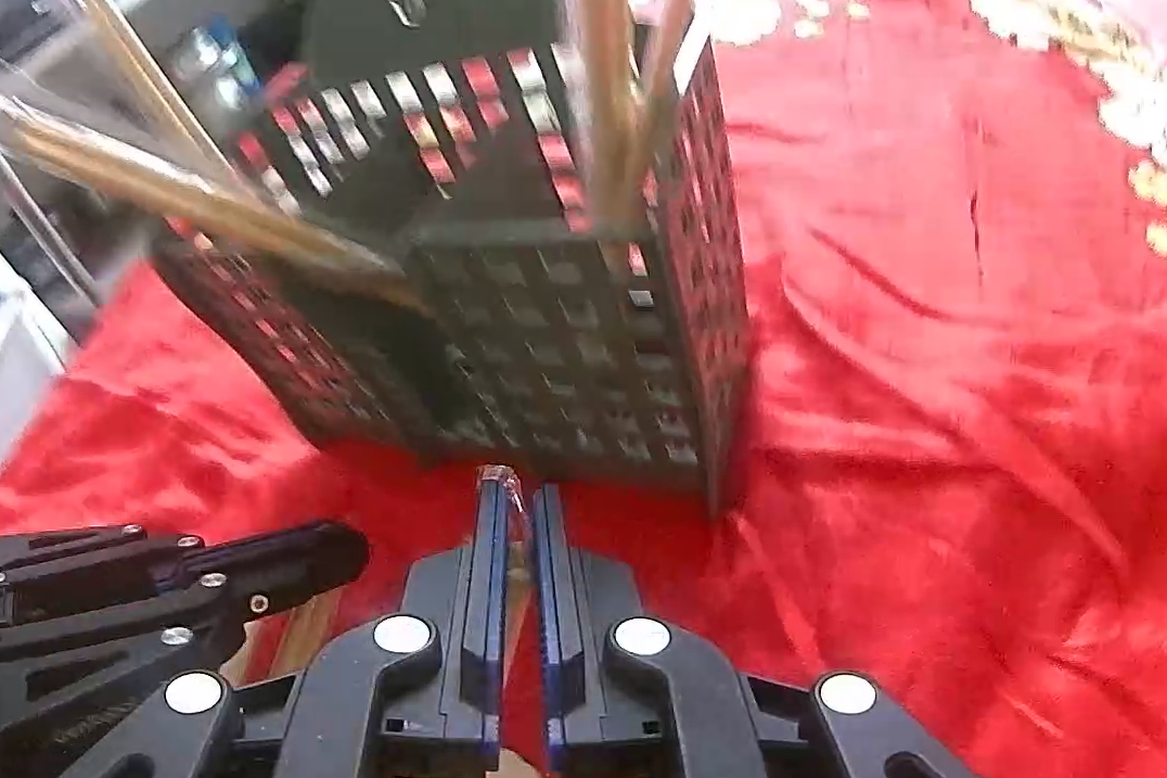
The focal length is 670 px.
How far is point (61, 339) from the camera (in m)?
0.84
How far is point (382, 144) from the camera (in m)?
0.21
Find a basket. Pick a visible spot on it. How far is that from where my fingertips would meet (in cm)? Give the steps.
Where the fingertips would meet: at (524, 524), depth ≈ 12.9 cm
Basket: at (575, 348), depth ≈ 16.0 cm
Ahead = object depth − fingertip depth = 16.0 − 12.9 = 3.1 cm
Right of the fingertips ≈ 1.2 cm
Down from the fingertips ≈ -3.4 cm
Distance = √(ahead² + right² + down²) = √(3.1² + 1.2² + (-3.4)²) = 4.8 cm
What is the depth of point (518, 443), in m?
0.21
